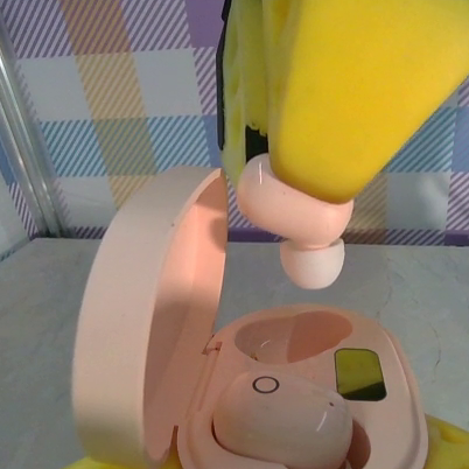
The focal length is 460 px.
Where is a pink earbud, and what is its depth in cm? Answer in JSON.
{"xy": [280, 418], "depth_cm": 6.4}
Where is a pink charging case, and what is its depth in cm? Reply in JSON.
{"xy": [130, 323], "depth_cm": 4.9}
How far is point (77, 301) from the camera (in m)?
0.545
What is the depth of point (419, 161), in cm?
63.9
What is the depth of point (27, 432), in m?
0.372
